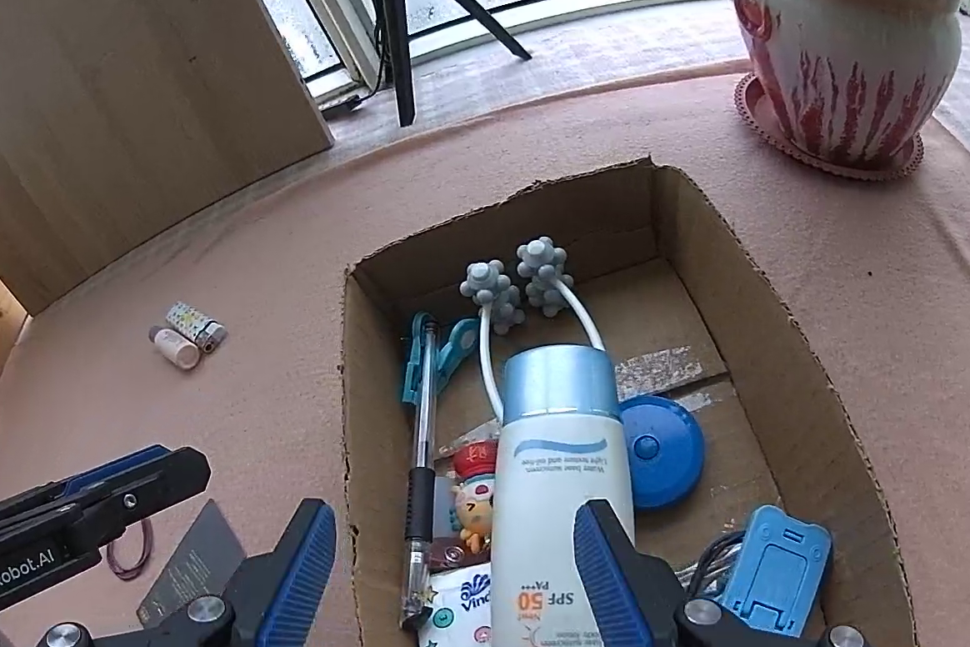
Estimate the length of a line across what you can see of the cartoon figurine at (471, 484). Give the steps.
Real size ≈ 4.5 cm
Opposite edges: (467, 547), (475, 442)
Size in pixels = √((475 − 467)² + (547 − 442)²) = 105 px
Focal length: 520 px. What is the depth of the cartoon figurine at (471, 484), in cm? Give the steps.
Depth = focal length × real size ÷ size in pixels = 520 × 4.5 ÷ 105 = 22.3 cm
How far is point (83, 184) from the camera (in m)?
0.44
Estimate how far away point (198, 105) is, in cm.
40.4
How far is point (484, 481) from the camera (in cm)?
20.3
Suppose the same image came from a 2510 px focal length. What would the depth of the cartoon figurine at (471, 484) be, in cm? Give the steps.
Depth = focal length × real size ÷ size in pixels = 2510 × 4.5 ÷ 105 = 107.6 cm
